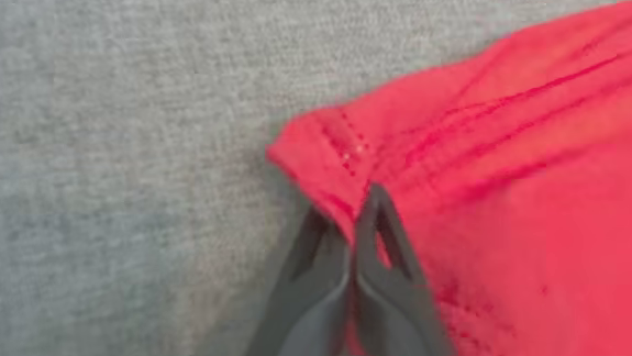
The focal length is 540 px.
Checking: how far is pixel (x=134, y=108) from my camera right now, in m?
0.092 metres
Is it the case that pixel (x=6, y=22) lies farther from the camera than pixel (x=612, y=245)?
No
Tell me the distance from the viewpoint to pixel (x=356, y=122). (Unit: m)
0.102 metres
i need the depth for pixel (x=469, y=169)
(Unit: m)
0.108 metres
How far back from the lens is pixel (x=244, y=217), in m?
0.094 metres
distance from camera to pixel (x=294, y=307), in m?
0.077 metres
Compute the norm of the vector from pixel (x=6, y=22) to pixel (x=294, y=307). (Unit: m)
0.065 metres
